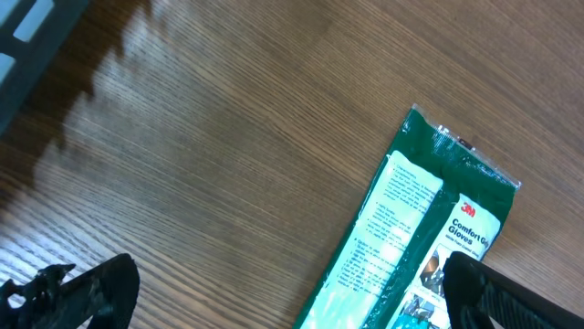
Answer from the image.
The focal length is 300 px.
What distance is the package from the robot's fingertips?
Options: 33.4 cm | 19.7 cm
19.7 cm
